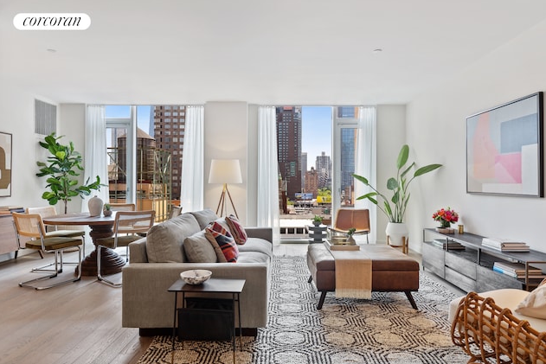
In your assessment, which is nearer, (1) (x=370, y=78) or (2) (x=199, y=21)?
(2) (x=199, y=21)

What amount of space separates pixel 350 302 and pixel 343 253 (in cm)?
46

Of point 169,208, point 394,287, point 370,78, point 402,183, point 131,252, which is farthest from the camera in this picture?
point 169,208

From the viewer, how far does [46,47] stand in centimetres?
398

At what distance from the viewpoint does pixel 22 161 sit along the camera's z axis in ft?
19.0

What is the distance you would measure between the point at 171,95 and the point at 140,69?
1410 millimetres

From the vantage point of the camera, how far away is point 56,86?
562 centimetres

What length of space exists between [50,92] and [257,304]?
533 centimetres

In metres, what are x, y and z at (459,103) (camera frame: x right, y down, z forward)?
(2.40, -1.01, 4.75)

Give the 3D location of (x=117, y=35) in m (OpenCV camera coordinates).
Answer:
(-1.53, -1.45, 3.64)

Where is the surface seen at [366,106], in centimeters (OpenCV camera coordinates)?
(176, -141, 695)

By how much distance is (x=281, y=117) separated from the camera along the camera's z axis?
7.06 meters

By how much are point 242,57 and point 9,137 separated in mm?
3789

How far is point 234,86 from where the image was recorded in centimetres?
554

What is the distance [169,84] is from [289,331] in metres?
4.05

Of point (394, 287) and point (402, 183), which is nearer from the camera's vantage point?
point (394, 287)

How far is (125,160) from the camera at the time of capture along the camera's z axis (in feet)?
23.2

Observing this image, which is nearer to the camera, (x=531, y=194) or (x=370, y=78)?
(x=531, y=194)

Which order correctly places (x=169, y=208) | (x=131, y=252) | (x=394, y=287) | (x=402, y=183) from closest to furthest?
(x=131, y=252) < (x=394, y=287) < (x=402, y=183) < (x=169, y=208)

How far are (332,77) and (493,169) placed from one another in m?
2.30

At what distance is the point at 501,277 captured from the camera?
317 centimetres

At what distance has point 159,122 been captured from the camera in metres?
7.09

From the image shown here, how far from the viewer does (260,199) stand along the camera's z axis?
271 inches
